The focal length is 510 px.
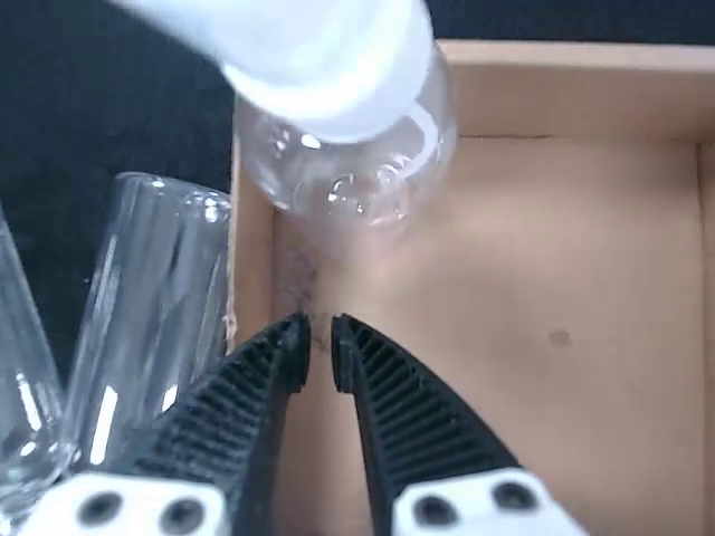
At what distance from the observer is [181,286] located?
17.4 cm

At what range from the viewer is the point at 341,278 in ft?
0.612

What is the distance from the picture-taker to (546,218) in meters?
0.186

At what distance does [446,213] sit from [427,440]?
112 mm

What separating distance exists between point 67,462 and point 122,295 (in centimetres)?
6.0

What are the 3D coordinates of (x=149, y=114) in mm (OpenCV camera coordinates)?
(-75, -55, 188)

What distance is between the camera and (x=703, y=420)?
177mm

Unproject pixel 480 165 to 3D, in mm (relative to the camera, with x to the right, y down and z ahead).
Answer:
(48, -36, 188)

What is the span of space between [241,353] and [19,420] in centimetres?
11.7

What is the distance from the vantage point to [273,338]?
0.121m

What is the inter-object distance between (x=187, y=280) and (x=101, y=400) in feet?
0.164

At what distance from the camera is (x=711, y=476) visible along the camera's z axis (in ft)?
0.578

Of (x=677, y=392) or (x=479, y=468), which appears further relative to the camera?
(x=677, y=392)

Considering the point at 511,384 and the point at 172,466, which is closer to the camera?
the point at 172,466

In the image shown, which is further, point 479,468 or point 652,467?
point 652,467

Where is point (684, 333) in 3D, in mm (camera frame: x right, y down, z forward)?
(119, 25, 182)

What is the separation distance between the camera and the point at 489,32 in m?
0.187

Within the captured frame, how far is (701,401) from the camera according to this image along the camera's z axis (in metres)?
0.177

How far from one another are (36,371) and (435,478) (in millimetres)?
158

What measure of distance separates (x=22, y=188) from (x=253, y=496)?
15.5 centimetres

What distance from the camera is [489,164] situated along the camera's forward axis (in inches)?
7.40
